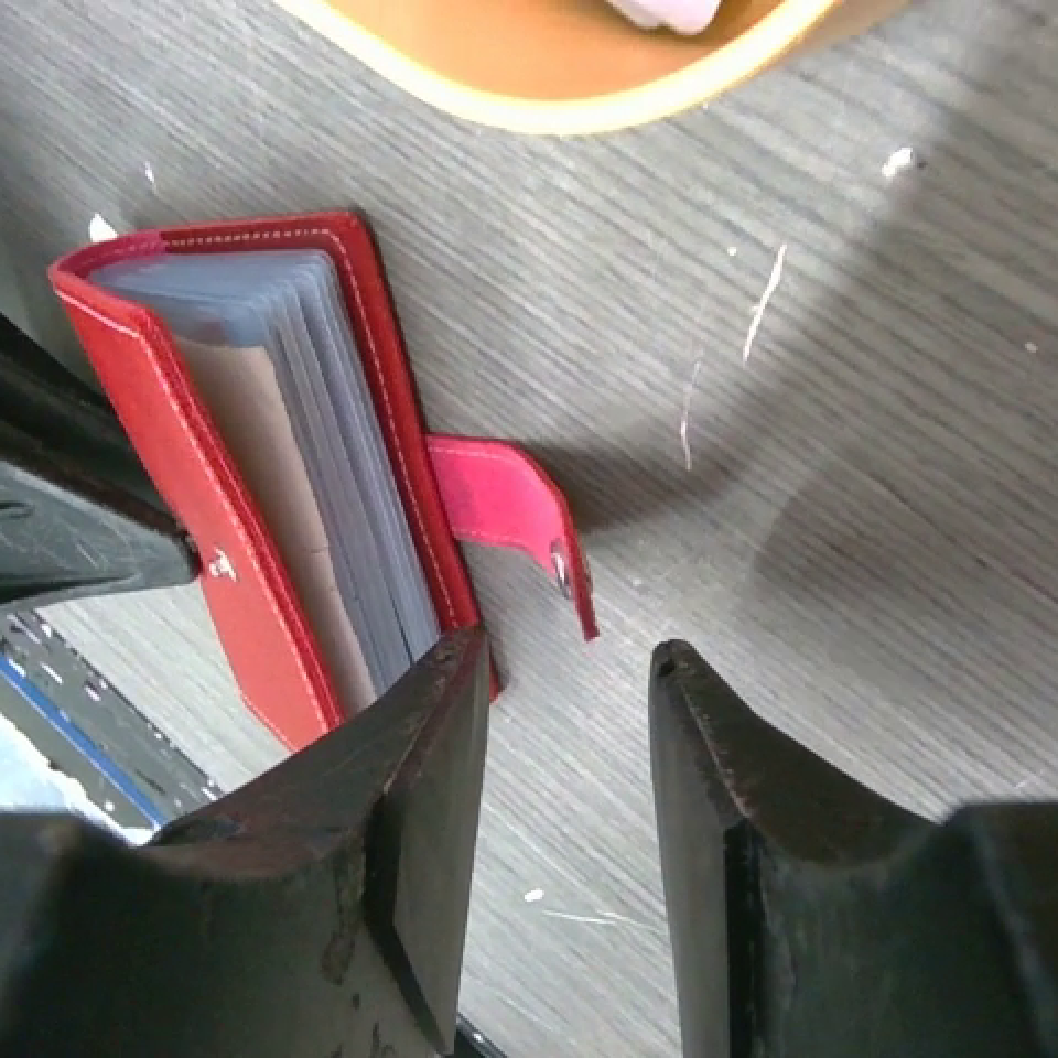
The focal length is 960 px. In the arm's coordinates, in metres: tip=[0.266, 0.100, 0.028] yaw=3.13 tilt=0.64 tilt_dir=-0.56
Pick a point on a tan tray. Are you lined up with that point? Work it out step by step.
Tan tray: pixel (521, 65)
Going straight down, the gripper lands at: (635, 586)
Gap right in the picture ~ 0.007 m, after correcting for the viewing angle (in raw pixels, the point is left of the landing spot)
Gap up in the picture ~ 0.084 m
Picture right, in the arm's axes = (cos(yaw), sin(yaw)) = (cos(3.13), sin(3.13)) = (-1.000, 0.012)
Picture up, in the arm's axes = (-sin(yaw), cos(yaw)) = (-0.012, -1.000)
Move = gap right * picture right + gap up * picture up = 0.007 * (-1.000, 0.012) + 0.084 * (-0.012, -1.000) = (-0.008, -0.084) m
Goal = tip + move = (0.266, 0.100) + (-0.008, -0.084) = (0.258, 0.016) m
Distance to move = sqrt((-0.008)**2 + (-0.084)**2) = 0.084 m
Lined up (within 0.02 m)? 0.084 >= 0.02, so no
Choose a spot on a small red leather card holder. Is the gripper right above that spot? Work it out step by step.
Small red leather card holder: pixel (481, 497)
Going straight down, the gripper lands at: (635, 586)
Gap right in the picture ~ -0.032 m
Gap up in the picture ~ 0.008 m
Picture right, in the arm's axes = (cos(yaw), sin(yaw)) = (cos(3.13), sin(3.13)) = (-1.000, 0.012)
Picture up, in the arm's axes = (-sin(yaw), cos(yaw)) = (-0.012, -1.000)
Move = gap right * picture right + gap up * picture up = -0.032 * (-1.000, 0.012) + 0.008 * (-0.012, -1.000) = (0.032, -0.008) m
Goal = tip + move = (0.266, 0.100) + (0.032, -0.008) = (0.298, 0.092) m
Distance to move = sqrt(0.032**2 + (-0.008)**2) = 0.033 m
Lined up (within 0.02 m)? 0.033 >= 0.02, so no
